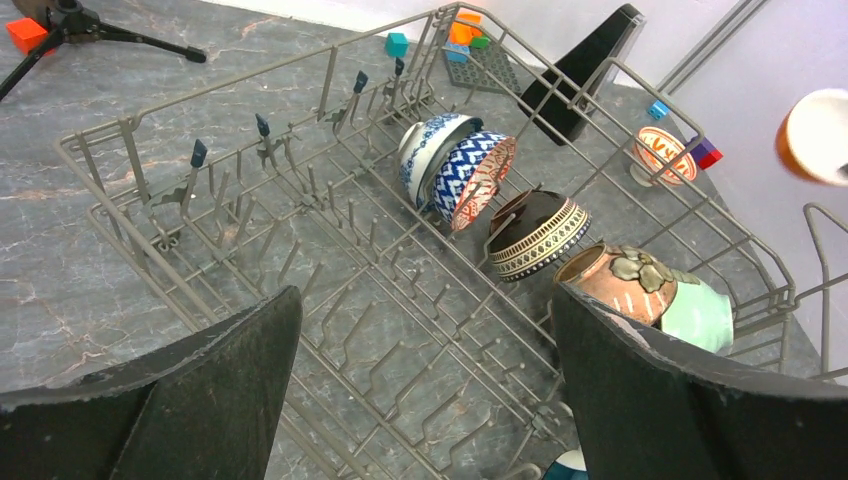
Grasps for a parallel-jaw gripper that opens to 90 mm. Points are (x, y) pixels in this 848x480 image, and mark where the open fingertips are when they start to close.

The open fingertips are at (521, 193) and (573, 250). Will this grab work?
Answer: Yes

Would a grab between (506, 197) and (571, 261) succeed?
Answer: Yes

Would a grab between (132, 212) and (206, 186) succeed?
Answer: No

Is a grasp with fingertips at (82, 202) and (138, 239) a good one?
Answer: No

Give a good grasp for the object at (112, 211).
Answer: [[42, 181], [121, 187]]

